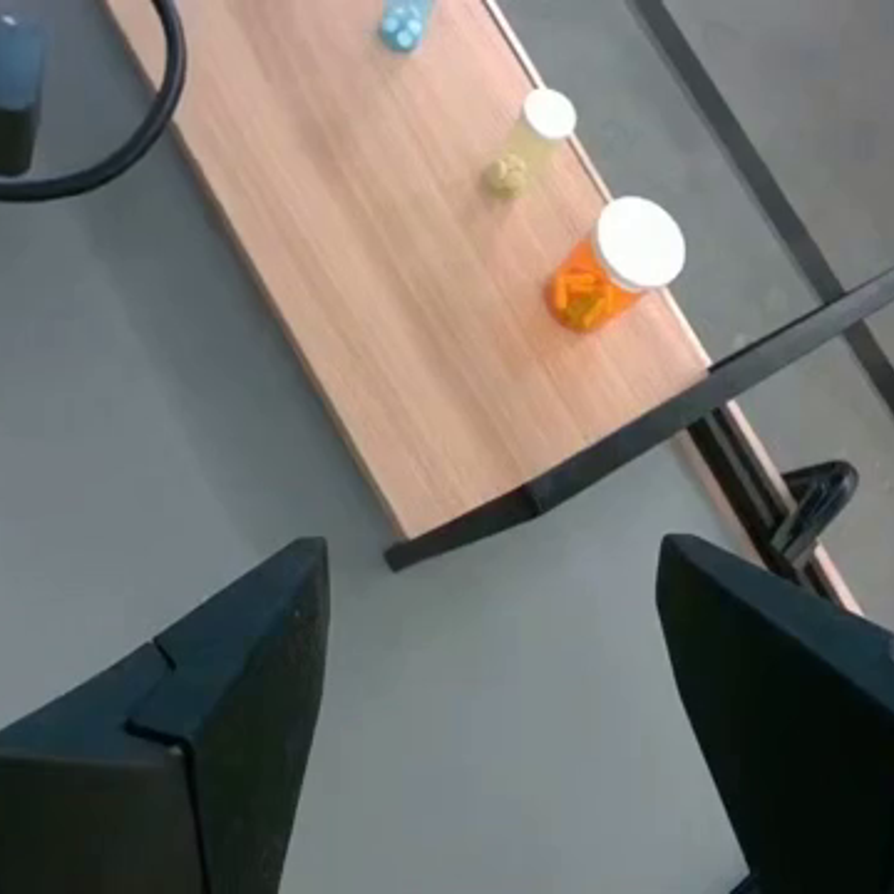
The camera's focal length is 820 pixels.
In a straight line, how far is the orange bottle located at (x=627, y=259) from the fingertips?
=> Distance is 0.282 metres.
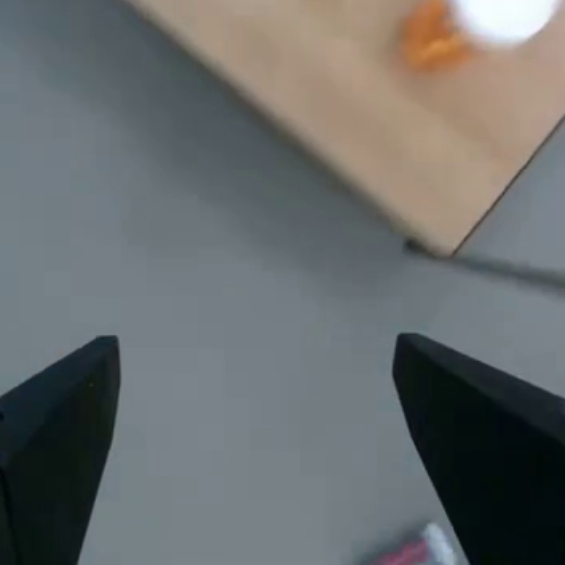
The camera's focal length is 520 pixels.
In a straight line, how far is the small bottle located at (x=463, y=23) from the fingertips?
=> Distance is 0.183 metres.
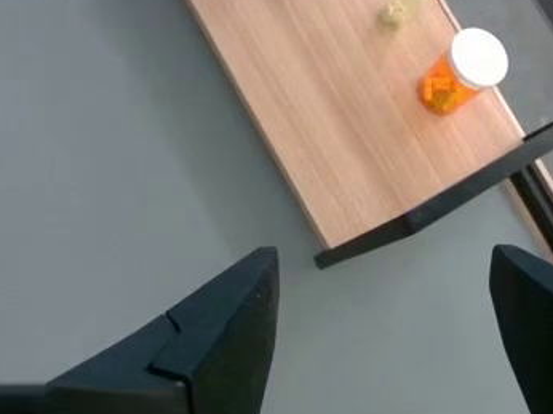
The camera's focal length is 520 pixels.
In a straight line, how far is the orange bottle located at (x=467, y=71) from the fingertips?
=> Distance is 0.280 metres.
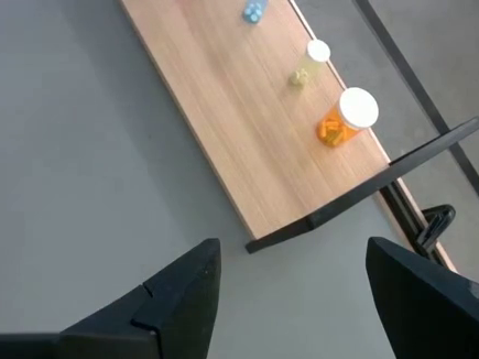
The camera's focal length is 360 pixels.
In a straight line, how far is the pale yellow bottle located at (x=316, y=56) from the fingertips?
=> Distance is 0.315 metres.
